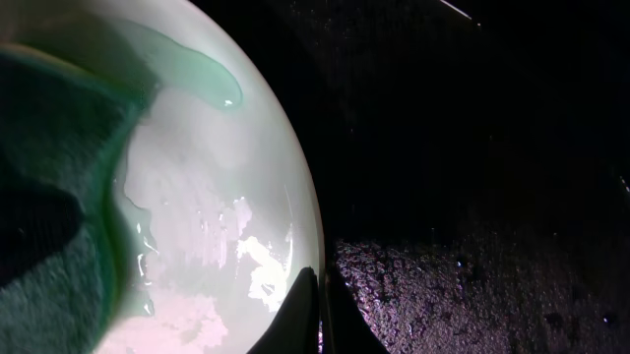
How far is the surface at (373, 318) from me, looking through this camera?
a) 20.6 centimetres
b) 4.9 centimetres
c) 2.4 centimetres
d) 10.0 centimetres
d)

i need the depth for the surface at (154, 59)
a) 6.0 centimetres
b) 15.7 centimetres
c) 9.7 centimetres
c)

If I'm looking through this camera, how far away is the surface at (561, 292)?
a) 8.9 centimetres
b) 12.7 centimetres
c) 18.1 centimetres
a)

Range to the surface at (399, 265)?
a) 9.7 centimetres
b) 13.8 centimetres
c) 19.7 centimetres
a)

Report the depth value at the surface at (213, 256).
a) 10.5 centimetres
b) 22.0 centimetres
a)

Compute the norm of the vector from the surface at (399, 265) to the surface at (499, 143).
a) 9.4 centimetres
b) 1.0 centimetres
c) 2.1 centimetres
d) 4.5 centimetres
d)

